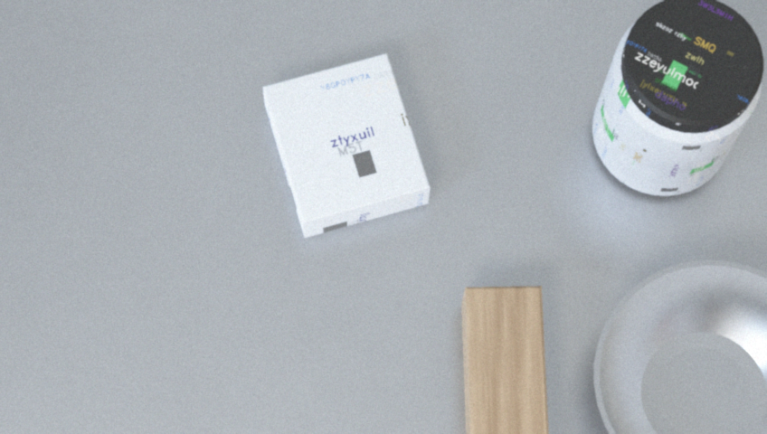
- Distance of the point at (293, 100) from the lens?
- 1.027 metres
- Depth to the box seen at (346, 145), please.
- 1.020 metres
- From where this photo was taken, how far away is the jar seen at (677, 95)?
- 0.945 metres
- what depth is the point at (610, 227) at
- 1.040 metres
- Quick one: depth of the point at (753, 226)?
- 1.042 metres
- I want to know how far the point at (137, 250) is from the camera.
- 1.031 metres
- At what distance from the camera does the point at (150, 327) appear?
- 1.019 metres
- Is the gap between the camera and the point at (659, 231) smaller than 0.5 metres? Return a boolean.
- false
